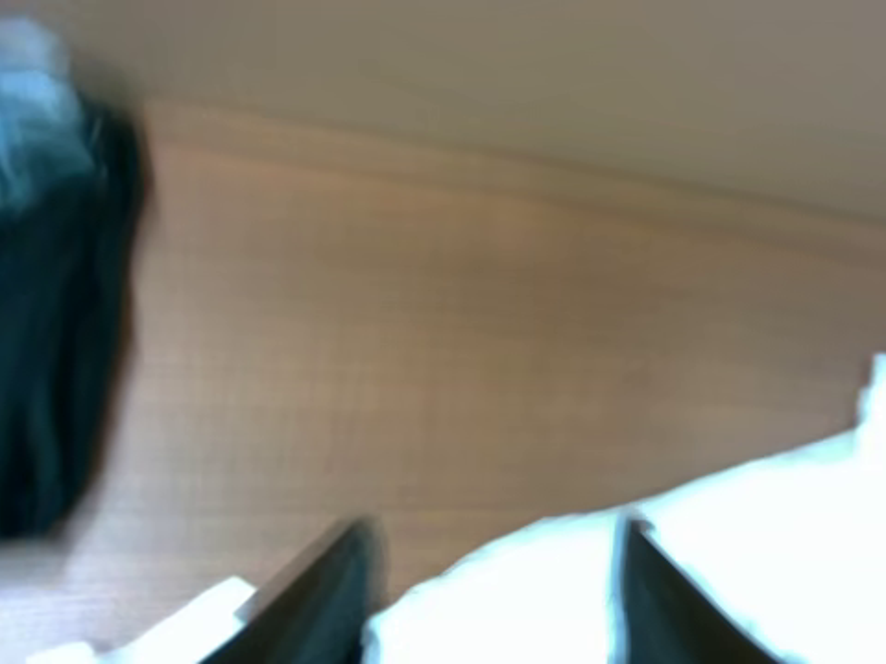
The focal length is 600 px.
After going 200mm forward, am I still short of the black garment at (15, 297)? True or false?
false
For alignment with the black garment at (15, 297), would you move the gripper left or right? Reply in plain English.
Confirmed: left.
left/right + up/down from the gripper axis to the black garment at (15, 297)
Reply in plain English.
It's 208mm left and 26mm down.
